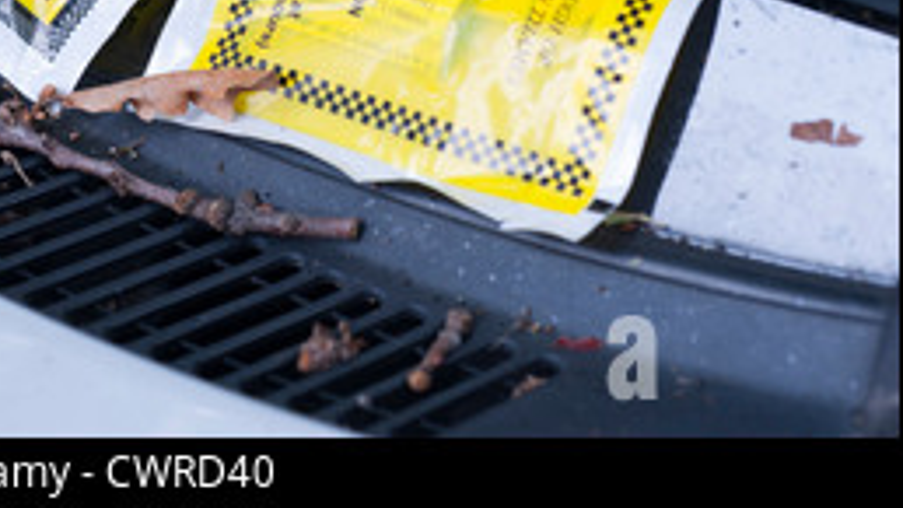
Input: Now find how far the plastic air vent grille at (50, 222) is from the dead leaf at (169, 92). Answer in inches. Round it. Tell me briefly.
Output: About 2 inches, straight-line.
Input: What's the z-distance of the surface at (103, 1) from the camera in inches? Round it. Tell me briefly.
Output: 27 inches or so.
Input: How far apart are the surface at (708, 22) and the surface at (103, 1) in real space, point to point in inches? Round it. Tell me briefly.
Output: Straight line: 6 inches.
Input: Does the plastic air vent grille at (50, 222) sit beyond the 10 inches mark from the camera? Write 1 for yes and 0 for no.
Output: 1
